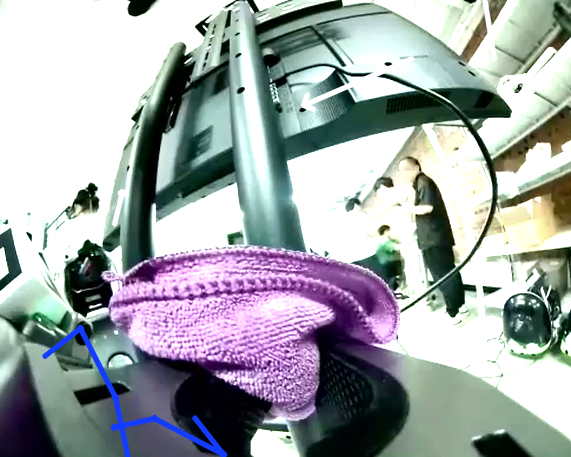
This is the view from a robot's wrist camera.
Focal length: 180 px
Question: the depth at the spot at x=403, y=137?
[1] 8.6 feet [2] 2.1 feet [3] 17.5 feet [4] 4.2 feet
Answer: 1

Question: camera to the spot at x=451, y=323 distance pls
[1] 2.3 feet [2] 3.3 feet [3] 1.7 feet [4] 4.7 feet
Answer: 2

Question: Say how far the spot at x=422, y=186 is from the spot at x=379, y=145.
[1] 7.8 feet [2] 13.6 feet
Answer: 1

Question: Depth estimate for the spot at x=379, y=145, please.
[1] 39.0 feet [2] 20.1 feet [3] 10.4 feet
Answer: 3

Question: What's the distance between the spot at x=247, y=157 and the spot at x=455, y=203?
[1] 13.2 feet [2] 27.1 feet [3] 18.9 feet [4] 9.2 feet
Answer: 4

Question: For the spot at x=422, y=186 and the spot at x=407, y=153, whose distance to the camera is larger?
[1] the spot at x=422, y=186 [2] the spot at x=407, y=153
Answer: 2

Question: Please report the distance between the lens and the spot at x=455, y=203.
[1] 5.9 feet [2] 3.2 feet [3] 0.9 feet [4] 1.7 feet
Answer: 1

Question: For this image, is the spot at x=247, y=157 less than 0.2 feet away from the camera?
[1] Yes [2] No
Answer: 2

